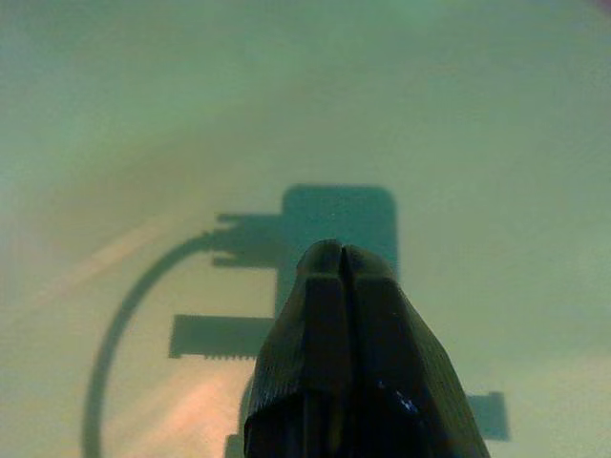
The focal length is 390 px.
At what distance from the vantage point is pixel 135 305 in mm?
148

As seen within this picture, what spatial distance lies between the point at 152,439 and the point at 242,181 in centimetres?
10.5

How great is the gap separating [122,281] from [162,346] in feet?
0.10

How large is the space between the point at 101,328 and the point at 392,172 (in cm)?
13.6

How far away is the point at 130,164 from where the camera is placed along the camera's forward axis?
0.578 ft

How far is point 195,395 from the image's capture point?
13.6 cm

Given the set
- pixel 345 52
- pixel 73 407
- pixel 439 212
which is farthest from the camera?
pixel 345 52

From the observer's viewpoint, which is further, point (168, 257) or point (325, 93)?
point (325, 93)

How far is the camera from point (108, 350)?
14.1 cm

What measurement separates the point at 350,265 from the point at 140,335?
0.10 meters

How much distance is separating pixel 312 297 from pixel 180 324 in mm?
94

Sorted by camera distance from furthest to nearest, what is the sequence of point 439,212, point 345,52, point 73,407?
point 345,52 > point 439,212 > point 73,407

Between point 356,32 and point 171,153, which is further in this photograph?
point 356,32

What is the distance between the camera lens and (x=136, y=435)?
13.0 centimetres

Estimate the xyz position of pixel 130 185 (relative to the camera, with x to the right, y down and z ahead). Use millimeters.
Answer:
(-79, -19, 171)

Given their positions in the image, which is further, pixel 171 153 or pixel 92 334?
pixel 171 153

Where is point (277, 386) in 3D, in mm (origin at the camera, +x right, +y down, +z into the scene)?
(-5, 26, 62)

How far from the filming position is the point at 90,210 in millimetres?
166

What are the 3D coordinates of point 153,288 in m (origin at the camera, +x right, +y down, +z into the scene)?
(-0.061, 0.024, 0.151)

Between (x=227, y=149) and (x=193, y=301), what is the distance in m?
0.07

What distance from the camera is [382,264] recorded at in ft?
0.29

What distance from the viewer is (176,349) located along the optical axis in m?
0.14

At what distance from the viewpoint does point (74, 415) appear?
13.3 cm
